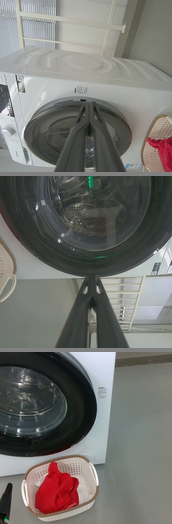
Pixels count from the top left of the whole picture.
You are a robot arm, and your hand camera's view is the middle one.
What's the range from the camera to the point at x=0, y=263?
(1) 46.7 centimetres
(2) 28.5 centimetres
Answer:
1
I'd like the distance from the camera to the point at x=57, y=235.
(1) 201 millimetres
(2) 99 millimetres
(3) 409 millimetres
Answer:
3
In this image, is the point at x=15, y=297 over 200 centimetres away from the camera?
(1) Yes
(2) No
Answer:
2
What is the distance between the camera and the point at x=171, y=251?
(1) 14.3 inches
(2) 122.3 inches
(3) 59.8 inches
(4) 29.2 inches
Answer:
1
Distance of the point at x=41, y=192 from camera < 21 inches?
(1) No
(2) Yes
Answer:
2
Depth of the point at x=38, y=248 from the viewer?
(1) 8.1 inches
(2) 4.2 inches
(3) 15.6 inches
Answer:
3
